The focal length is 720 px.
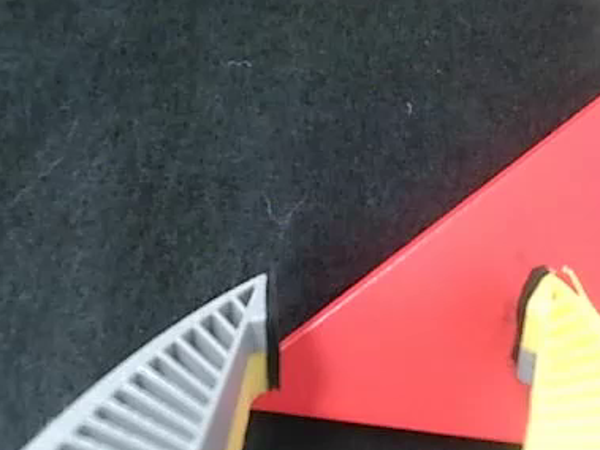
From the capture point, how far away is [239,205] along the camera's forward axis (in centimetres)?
13.8

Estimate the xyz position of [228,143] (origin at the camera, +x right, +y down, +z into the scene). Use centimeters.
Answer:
(-1.4, -1.6, 13.8)

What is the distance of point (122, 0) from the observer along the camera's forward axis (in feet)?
0.458

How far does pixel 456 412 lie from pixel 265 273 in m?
0.042

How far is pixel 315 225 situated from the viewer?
0.138m

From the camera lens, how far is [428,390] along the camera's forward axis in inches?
5.08

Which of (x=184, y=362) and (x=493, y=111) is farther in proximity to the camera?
(x=493, y=111)

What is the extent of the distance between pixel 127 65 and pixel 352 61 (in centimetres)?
4.4

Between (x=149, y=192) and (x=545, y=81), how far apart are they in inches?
3.15

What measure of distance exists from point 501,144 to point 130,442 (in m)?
0.088

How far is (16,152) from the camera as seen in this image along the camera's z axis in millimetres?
137

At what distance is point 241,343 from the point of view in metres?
0.108

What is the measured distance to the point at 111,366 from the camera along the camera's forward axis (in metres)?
0.135

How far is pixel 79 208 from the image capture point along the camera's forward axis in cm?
13.7

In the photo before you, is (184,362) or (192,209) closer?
(184,362)

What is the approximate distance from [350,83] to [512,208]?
1.53 inches

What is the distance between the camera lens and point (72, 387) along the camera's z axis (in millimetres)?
135

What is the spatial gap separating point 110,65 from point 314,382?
7.1cm

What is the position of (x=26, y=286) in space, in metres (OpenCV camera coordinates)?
(-0.051, 0.011, 0.136)

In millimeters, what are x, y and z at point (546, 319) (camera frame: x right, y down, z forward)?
(40, 15, 116)
